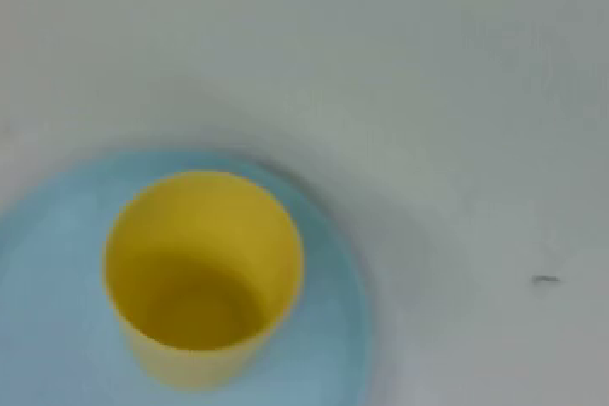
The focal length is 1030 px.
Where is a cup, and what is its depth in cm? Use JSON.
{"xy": [205, 249], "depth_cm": 46.6}
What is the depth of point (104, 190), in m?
0.499
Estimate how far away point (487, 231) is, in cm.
51.5
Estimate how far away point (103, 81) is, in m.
0.531
